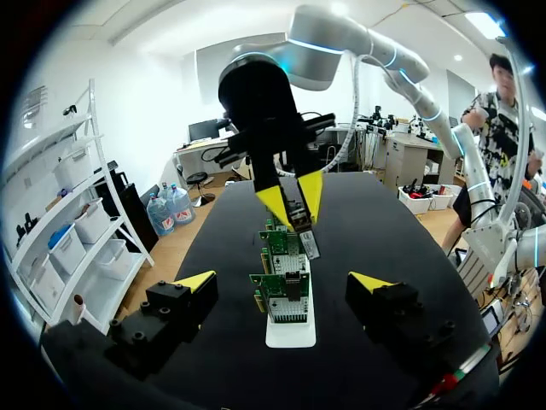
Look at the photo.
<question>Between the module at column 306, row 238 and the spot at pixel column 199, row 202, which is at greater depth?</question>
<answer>The spot at pixel column 199, row 202 is the farther one.</answer>
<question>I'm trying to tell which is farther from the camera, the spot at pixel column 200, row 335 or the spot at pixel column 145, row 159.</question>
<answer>The spot at pixel column 145, row 159 is the more distant one.</answer>
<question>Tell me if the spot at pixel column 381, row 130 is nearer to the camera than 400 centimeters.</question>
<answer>yes</answer>
